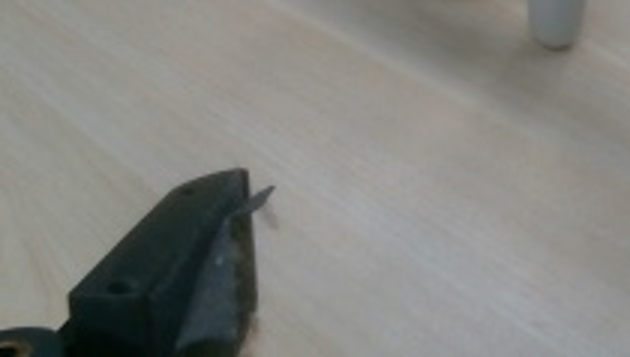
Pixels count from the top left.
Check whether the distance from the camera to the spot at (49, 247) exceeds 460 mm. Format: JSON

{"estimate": false}

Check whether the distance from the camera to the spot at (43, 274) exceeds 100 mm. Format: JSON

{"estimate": true}

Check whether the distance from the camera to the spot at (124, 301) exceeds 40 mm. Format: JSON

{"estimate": true}

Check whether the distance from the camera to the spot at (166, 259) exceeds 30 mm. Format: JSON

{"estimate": true}

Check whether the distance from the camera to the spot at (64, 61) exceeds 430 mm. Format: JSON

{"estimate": false}

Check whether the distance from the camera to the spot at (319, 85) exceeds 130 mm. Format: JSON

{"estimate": true}

